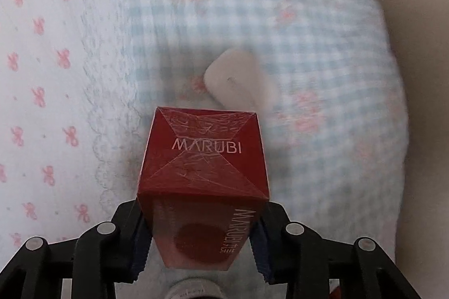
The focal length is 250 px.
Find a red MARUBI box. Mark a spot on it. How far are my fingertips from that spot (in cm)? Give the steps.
Where the fingertips would meet: pixel (200, 185), depth ≈ 13.1 cm
Red MARUBI box: pixel (204, 156), depth ≈ 8.9 cm
Ahead = object depth − fingertip depth = 8.9 − 13.1 = -4.2 cm
Right of the fingertips ≈ 0.2 cm
Down from the fingertips ≈ -2.2 cm
Total distance = √(ahead² + right² + down²) = √((-4.2)² + 0.2² + (-2.2)²) = 4.7 cm
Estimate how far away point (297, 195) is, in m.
0.20
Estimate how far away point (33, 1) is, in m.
0.15
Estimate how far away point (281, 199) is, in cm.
19.5
